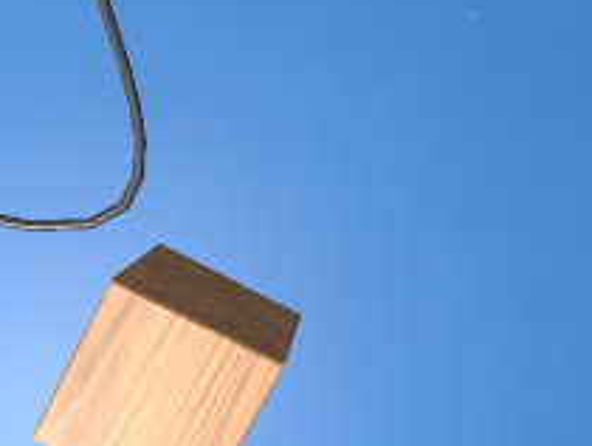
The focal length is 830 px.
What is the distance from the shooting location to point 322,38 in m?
0.293

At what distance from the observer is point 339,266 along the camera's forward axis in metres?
0.306

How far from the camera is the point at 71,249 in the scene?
0.315 m

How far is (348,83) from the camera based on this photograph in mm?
295

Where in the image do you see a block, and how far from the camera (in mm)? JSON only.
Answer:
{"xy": [170, 376], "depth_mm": 259}

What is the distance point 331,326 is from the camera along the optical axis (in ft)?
1.018
